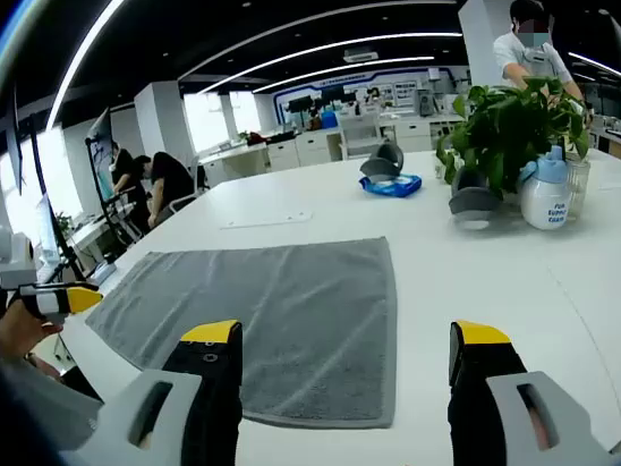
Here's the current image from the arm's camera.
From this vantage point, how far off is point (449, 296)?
27.2 centimetres
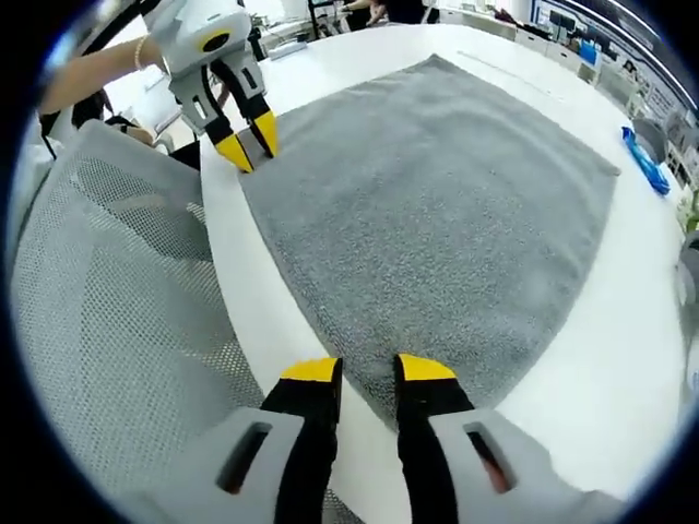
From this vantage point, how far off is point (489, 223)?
14.9 centimetres
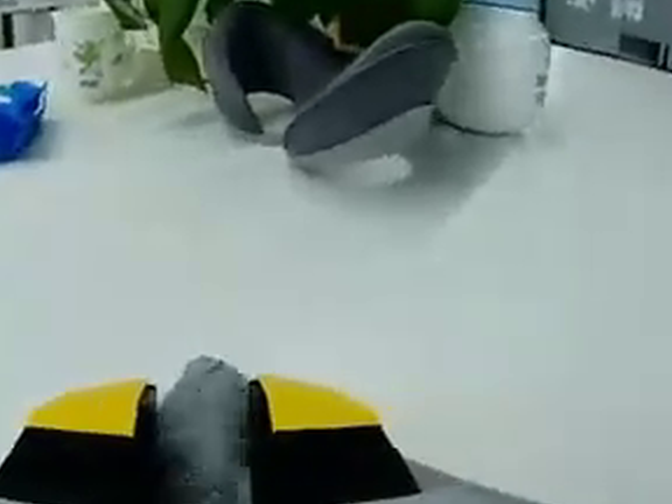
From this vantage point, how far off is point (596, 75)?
76.4 centimetres
